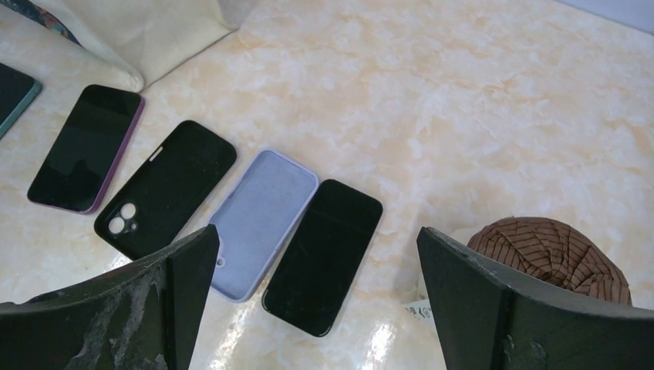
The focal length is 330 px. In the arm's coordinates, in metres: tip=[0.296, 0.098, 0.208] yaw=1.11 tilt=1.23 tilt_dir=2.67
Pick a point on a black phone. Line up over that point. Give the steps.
Black phone: pixel (305, 293)
Going straight down, the gripper lands at: (316, 277)
Error right in the picture ~ -0.010 m
Error up in the picture ~ -0.015 m
Picture right, in the arm's axes = (cos(yaw), sin(yaw)) = (cos(1.11), sin(1.11)) = (0.445, 0.896)
Picture up, in the arm's axes = (-sin(yaw), cos(yaw)) = (-0.896, 0.445)
Move = error right * picture right + error up * picture up = -0.010 * (0.445, 0.896) + (-0.015) * (-0.896, 0.445) = (0.009, -0.016) m
Target = tip + move = (0.296, 0.098) + (0.009, -0.016) = (0.305, 0.082) m
Length of the move = sqrt(0.009**2 + (-0.016)**2) = 0.018 m
Lined up already (within 0.02 m)? 0.018 < 0.02, so yes
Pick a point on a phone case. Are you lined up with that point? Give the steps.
Phone case: pixel (169, 186)
Going straight down, the gripper lands at: (316, 277)
Error right in the picture ~ -0.156 m
Error up in the picture ~ 0.091 m
Picture right, in the arm's axes = (cos(yaw), sin(yaw)) = (cos(1.11), sin(1.11)) = (0.445, 0.896)
Picture up, in the arm's axes = (-sin(yaw), cos(yaw)) = (-0.896, 0.445)
Move = error right * picture right + error up * picture up = -0.156 * (0.445, 0.896) + 0.091 * (-0.896, 0.445) = (-0.151, -0.099) m
Target = tip + move = (0.296, 0.098) + (-0.151, -0.099) = (0.145, -0.001) m
Length of the move = sqrt((-0.151)**2 + (-0.099)**2) = 0.181 m
Lined up (within 0.02 m)? 0.181 >= 0.02, so no
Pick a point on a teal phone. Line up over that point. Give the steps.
Teal phone: pixel (19, 86)
Going straight down, the gripper lands at: (316, 277)
Error right in the picture ~ -0.340 m
Error up in the picture ~ 0.208 m
Picture right, in the arm's axes = (cos(yaw), sin(yaw)) = (cos(1.11), sin(1.11)) = (0.445, 0.896)
Picture up, in the arm's axes = (-sin(yaw), cos(yaw)) = (-0.896, 0.445)
Move = error right * picture right + error up * picture up = -0.340 * (0.445, 0.896) + 0.208 * (-0.896, 0.445) = (-0.338, -0.212) m
Target = tip + move = (0.296, 0.098) + (-0.338, -0.212) = (-0.042, -0.114) m
Length of the move = sqrt((-0.338)**2 + (-0.212)**2) = 0.399 m
Lined up already (within 0.02 m)? 0.399 >= 0.02, so no
